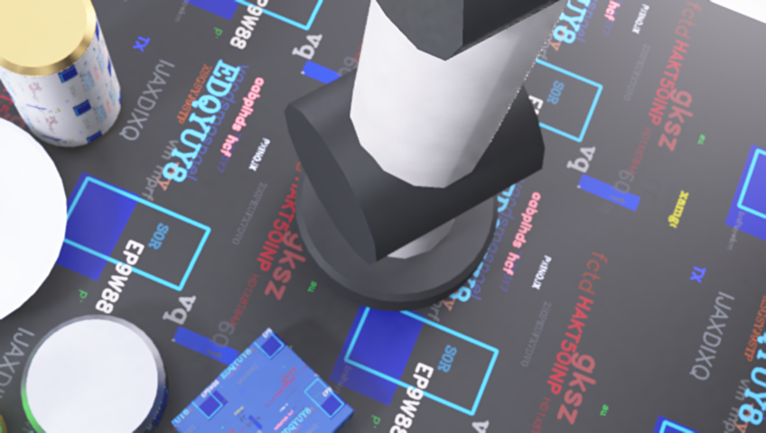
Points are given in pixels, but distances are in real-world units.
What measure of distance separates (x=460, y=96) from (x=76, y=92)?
31.6 centimetres

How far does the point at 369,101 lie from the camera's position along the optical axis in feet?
1.891

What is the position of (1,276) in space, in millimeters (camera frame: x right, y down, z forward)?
(-242, 38, 787)

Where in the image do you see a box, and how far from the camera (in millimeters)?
[266,396], 753 millimeters

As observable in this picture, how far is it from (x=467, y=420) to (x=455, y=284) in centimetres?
8.7

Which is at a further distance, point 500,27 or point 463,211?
point 463,211

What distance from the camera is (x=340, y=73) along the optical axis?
85.2 centimetres

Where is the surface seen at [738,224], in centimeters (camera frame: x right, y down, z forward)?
(24.0, 0.5, 83.8)

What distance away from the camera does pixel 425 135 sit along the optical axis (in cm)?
56.8

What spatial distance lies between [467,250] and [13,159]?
298mm

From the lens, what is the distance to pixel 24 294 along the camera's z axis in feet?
2.485

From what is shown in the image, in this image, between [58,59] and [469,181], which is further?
[58,59]

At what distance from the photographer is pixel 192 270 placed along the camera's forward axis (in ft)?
2.633

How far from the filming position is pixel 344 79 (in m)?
0.666

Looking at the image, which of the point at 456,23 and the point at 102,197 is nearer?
the point at 456,23

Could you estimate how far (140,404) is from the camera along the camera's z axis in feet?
2.426

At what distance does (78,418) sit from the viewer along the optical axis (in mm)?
734

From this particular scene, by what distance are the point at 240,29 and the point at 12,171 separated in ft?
0.596
